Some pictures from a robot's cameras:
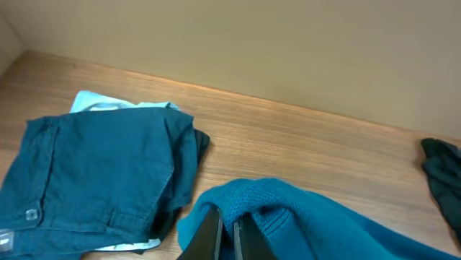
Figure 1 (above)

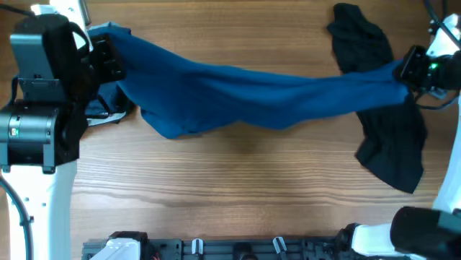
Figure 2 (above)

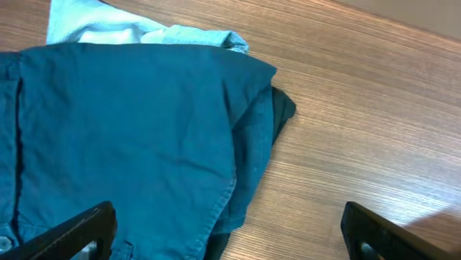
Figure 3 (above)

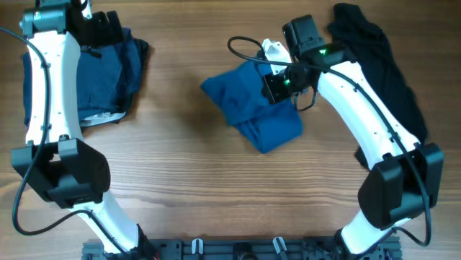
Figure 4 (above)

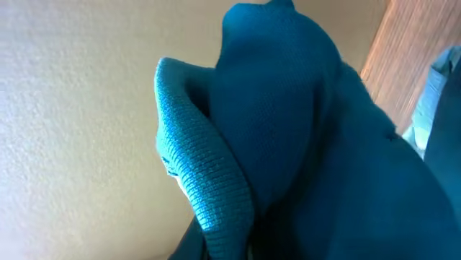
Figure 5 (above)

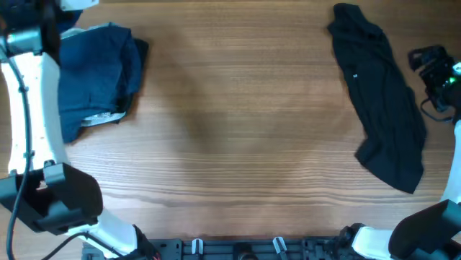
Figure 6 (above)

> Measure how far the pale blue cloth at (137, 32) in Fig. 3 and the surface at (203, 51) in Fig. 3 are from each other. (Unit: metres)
approximately 0.116 m
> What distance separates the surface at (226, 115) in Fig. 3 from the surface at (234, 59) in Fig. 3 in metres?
approximately 0.057 m
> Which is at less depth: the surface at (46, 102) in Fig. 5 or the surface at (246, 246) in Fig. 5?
the surface at (246, 246) in Fig. 5
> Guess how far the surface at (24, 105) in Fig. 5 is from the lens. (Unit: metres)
approximately 0.227 m
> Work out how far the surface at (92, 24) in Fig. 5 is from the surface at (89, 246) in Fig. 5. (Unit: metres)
approximately 0.346 m
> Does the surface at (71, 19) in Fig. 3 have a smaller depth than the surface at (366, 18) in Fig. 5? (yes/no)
yes
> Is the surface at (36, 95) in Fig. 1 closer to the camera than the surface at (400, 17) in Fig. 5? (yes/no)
no
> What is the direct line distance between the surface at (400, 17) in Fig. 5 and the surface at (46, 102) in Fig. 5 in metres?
approximately 0.465 m
